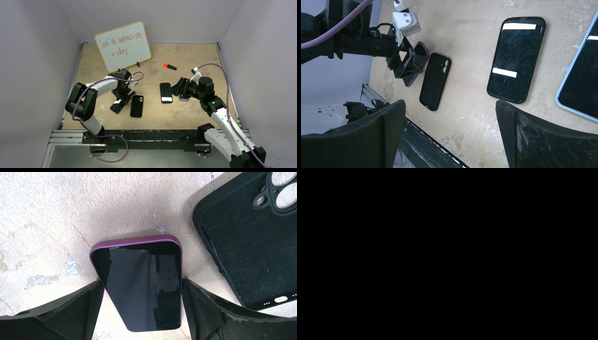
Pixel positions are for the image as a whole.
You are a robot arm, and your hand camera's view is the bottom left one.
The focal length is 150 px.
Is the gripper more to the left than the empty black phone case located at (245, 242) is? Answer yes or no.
yes
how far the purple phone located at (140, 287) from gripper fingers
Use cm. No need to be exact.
1 cm
